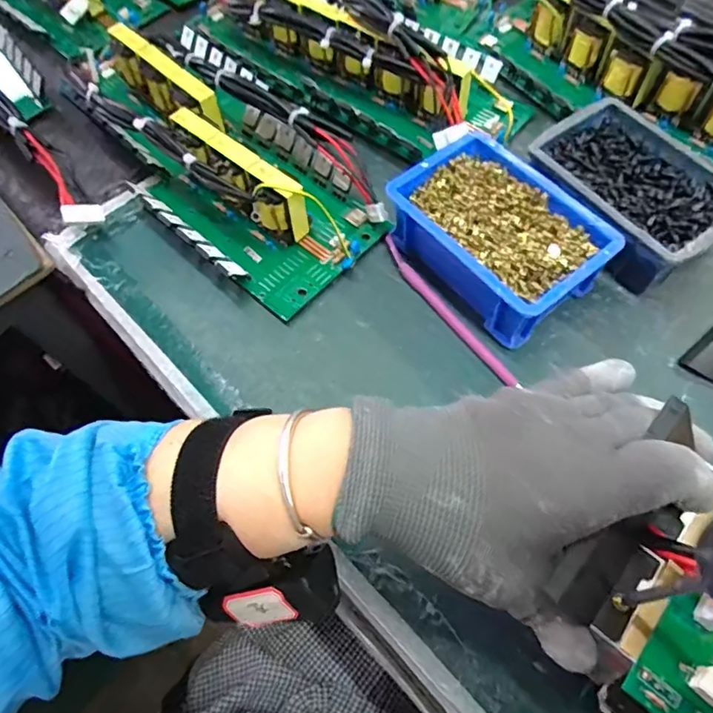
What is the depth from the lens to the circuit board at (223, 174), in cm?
45.6
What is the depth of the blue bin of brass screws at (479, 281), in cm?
39.5
